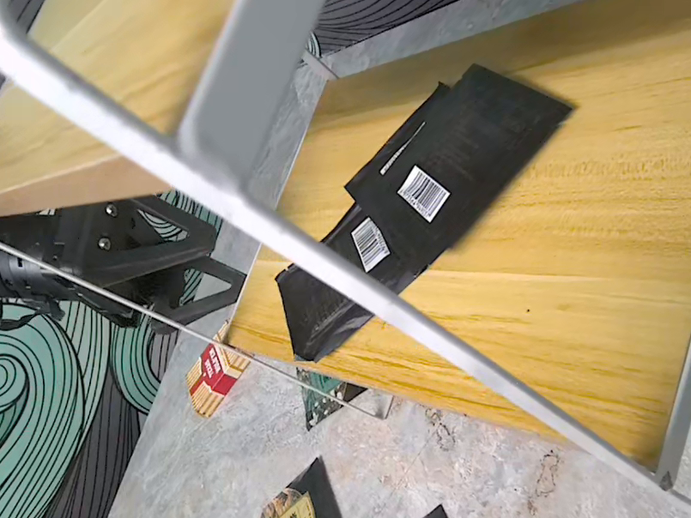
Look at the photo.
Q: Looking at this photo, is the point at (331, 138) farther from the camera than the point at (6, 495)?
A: no
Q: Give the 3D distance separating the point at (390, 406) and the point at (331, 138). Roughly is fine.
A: approximately 208 mm
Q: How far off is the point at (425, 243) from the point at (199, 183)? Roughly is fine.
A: approximately 207 mm
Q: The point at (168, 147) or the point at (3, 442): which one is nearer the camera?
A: the point at (168, 147)
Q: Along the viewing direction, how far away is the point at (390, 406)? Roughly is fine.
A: approximately 468 mm
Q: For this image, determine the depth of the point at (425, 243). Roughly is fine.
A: approximately 280 mm
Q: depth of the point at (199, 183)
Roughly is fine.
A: approximately 82 mm
